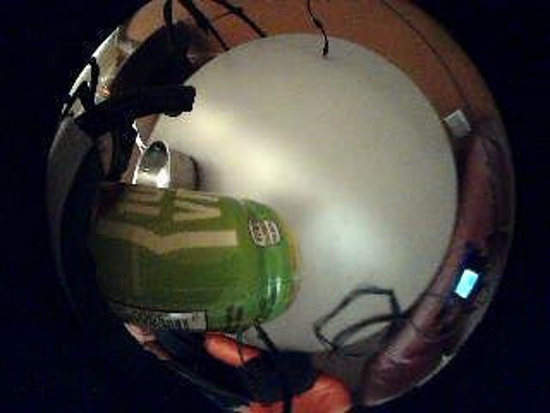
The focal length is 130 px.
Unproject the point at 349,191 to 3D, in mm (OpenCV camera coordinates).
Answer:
(105, -10, 178)

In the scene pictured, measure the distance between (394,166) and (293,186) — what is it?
0.174 m

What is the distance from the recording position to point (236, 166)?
9.04 inches

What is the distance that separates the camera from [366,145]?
170mm

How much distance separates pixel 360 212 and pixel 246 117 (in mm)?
263

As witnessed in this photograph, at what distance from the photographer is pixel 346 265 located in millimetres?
177

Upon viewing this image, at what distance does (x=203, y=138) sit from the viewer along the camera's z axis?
10.11 inches

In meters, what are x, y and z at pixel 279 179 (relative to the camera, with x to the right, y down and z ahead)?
(0.000, -0.031, 0.206)

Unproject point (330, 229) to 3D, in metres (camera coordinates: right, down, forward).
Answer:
(0.078, 0.046, 0.185)

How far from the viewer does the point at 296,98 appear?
0.648 ft

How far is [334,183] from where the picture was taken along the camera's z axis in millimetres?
184

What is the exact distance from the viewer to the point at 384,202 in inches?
6.54

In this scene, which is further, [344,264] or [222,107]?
[222,107]

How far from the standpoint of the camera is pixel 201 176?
0.838 feet

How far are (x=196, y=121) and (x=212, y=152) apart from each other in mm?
127

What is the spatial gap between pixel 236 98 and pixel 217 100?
0.063 m

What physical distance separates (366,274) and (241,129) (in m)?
0.344

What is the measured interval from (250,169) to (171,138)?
0.328 metres

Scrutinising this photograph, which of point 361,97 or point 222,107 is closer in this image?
point 361,97

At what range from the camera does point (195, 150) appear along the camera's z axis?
26.5cm
